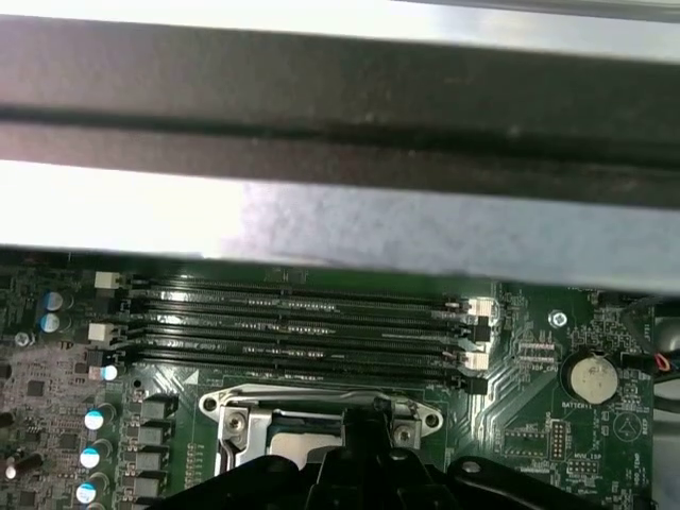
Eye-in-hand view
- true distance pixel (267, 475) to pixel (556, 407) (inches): 5.5
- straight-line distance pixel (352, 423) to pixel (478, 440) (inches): 3.0
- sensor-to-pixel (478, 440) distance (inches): 7.1
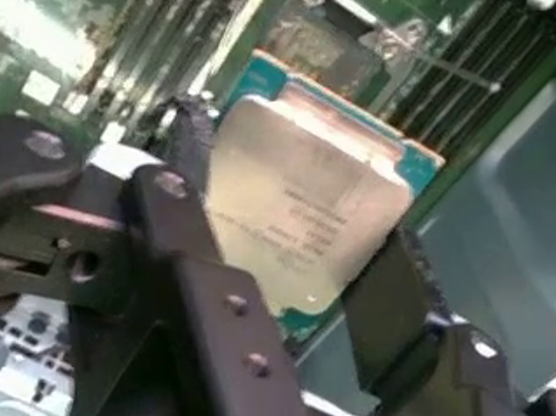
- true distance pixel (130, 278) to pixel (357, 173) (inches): 2.2
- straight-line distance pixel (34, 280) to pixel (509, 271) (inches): 8.3
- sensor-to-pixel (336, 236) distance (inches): 5.9
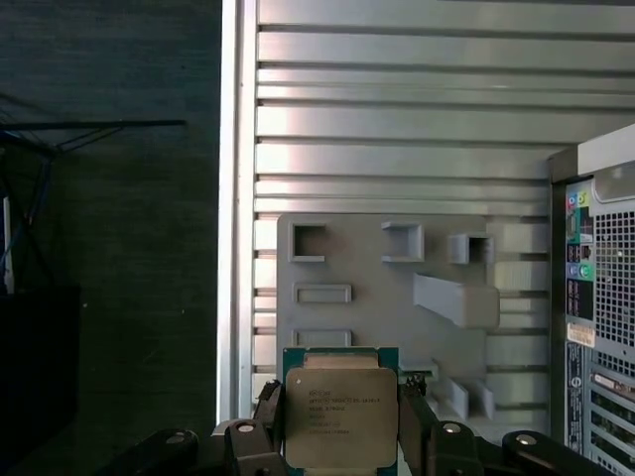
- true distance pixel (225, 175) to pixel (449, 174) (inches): 9.2
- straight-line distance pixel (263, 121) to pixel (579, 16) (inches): 14.1
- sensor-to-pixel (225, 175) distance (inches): 16.0
